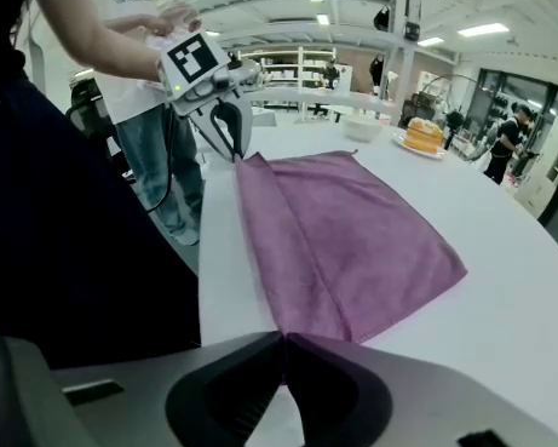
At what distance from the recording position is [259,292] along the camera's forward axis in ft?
0.480

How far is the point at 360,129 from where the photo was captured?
380mm

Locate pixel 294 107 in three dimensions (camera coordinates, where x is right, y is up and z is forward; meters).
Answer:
(0.481, 3.683, 5.277)

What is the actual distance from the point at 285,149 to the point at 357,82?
6122 millimetres

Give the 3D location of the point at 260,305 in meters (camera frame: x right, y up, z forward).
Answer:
(-0.015, -0.066, 0.138)

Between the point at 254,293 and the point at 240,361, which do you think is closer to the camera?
the point at 240,361

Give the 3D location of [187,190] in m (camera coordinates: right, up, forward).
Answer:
(-0.628, 0.230, 1.172)

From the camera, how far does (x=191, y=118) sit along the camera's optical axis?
0.811 ft

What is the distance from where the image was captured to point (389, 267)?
0.154m

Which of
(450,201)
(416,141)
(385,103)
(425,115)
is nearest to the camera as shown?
(450,201)

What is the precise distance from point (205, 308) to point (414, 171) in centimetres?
40.7

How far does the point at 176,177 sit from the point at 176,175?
0.061 ft

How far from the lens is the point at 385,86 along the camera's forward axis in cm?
120.8

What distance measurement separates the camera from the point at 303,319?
12.9 centimetres

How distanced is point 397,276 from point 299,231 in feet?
0.351

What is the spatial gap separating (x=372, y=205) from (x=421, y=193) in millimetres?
116

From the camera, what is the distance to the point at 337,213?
0.211 meters

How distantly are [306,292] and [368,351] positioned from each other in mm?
79

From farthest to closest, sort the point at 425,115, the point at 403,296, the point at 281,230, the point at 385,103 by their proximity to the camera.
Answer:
the point at 425,115
the point at 385,103
the point at 281,230
the point at 403,296

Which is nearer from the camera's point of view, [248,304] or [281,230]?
[248,304]

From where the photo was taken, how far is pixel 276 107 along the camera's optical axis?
502.9cm

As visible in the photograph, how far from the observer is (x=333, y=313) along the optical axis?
12.8 cm

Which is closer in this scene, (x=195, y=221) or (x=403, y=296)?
(x=403, y=296)
